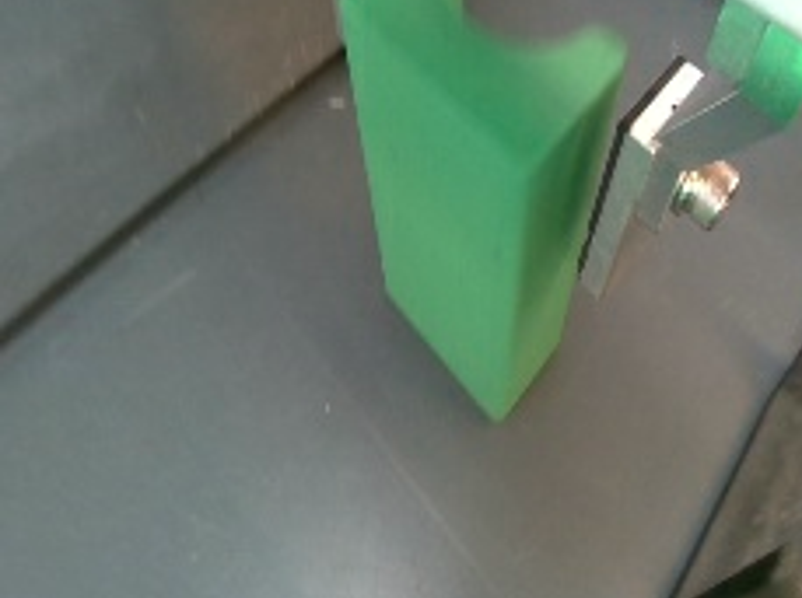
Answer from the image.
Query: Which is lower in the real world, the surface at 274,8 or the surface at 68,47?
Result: the surface at 274,8
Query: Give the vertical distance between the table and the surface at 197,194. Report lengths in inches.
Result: 0.0 in
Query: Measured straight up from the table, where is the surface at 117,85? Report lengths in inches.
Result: 1.4 in
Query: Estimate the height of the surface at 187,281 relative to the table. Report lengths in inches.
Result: 0.0 in
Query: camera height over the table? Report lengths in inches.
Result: 7.1 in
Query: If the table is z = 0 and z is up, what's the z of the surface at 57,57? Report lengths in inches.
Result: 1.9 in
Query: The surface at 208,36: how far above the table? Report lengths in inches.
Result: 1.2 in
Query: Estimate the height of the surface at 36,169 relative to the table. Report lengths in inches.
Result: 1.2 in
